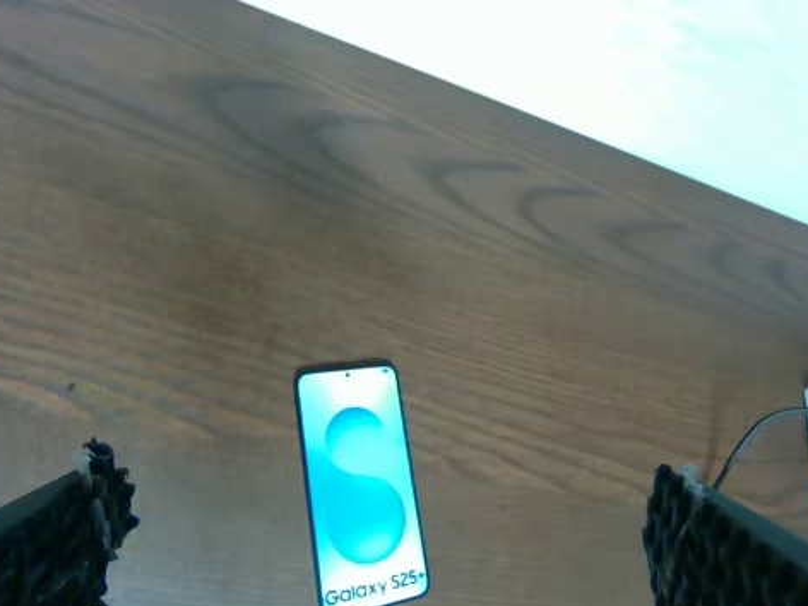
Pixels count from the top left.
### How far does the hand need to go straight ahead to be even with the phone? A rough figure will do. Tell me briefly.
Close to 9 inches.

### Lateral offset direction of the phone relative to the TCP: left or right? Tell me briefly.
Pretty sure it's left.

